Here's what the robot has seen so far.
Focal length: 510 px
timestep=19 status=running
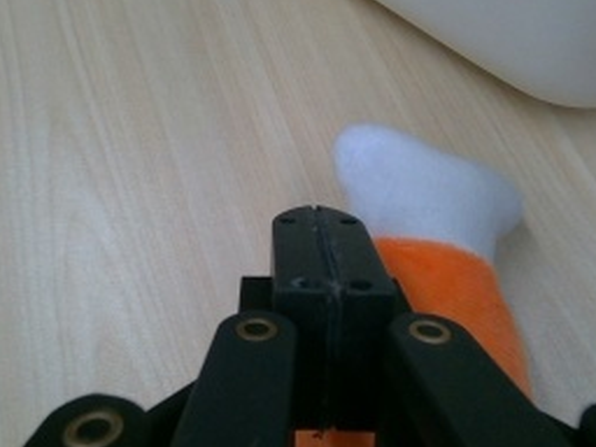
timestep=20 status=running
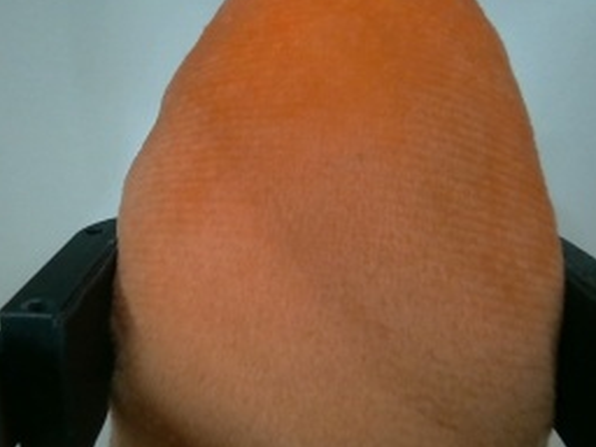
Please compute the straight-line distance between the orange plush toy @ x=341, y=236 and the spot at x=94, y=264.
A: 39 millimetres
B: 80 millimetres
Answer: A
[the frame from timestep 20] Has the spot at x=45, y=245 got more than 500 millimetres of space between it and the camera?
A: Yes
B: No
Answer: B
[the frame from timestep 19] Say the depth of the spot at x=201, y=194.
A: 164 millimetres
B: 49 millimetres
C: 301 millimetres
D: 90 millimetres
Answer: A
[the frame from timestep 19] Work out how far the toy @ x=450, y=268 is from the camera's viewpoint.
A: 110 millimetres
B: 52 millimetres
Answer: A
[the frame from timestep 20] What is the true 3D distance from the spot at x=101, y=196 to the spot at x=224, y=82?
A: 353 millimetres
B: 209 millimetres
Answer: B
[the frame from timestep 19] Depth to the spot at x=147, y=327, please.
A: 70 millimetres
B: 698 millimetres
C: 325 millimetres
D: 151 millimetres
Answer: D
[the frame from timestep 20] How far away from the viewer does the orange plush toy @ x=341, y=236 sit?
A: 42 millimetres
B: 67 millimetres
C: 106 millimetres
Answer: B
